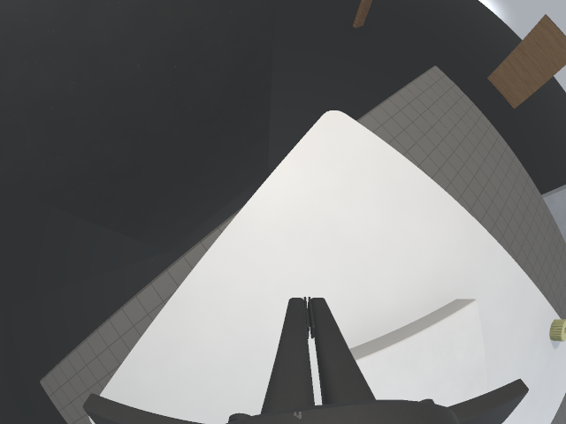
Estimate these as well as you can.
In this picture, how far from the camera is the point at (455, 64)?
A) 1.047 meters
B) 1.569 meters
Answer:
B) 1.569 meters
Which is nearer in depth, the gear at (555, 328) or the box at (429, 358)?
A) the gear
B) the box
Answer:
B) the box
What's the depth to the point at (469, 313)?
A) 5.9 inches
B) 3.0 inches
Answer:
A) 5.9 inches
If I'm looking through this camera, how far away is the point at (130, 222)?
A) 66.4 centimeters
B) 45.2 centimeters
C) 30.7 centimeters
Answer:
A) 66.4 centimeters
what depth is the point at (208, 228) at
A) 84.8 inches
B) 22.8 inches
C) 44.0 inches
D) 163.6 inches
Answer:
C) 44.0 inches
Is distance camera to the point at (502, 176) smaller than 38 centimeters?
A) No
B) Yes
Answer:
B) Yes
